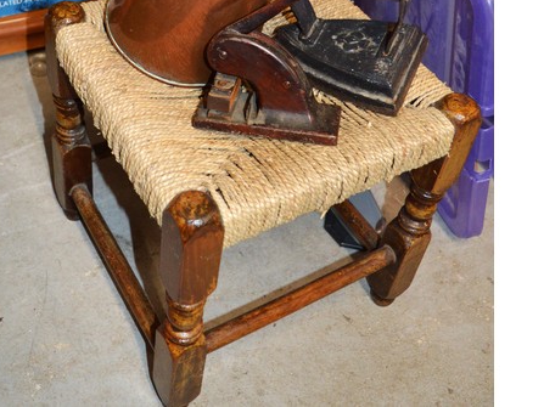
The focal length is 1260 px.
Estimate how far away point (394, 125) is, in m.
1.134
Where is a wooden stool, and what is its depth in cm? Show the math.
Pixel: (239, 184)
Opposite edges: (52, 158), (436, 205)
Apparent size = √((436 - 52)² + (205 - 158)²) = 387 px
True size ≈ 34.4 cm
Distance from the camera = focal length × true size / apparent size = 1260 × 34.4 / 387 = 112.0 cm
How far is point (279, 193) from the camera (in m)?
1.063
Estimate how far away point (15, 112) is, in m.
1.525
